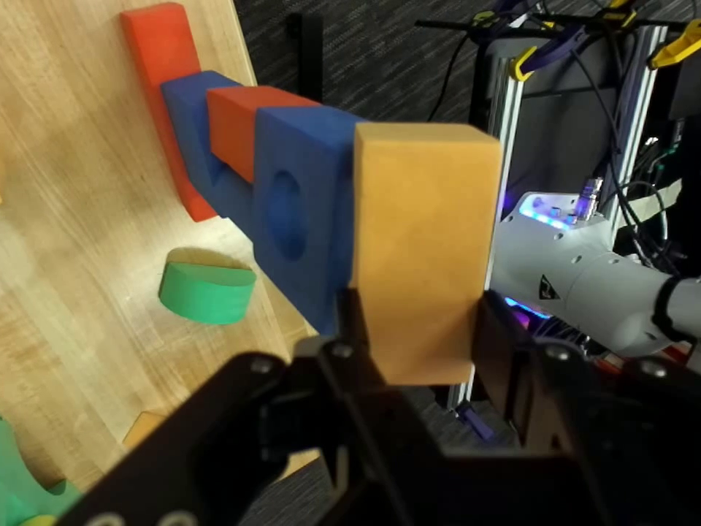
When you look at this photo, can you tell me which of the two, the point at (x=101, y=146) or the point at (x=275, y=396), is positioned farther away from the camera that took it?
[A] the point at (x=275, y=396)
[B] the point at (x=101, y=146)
[B] the point at (x=101, y=146)

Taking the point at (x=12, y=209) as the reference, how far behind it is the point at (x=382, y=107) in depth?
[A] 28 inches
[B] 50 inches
[B] 50 inches

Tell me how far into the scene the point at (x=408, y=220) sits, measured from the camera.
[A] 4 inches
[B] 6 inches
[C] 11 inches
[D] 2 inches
[B] 6 inches

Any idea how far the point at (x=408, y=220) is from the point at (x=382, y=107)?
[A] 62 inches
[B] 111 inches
[A] 62 inches

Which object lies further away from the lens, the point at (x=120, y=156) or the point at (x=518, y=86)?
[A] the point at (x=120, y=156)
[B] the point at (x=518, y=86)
[B] the point at (x=518, y=86)

